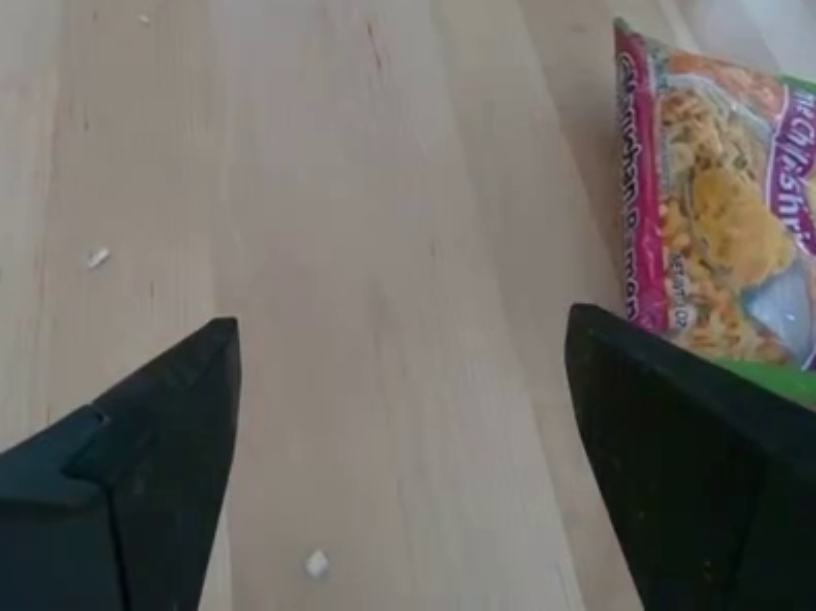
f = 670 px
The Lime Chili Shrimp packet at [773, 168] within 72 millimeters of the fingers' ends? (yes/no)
No
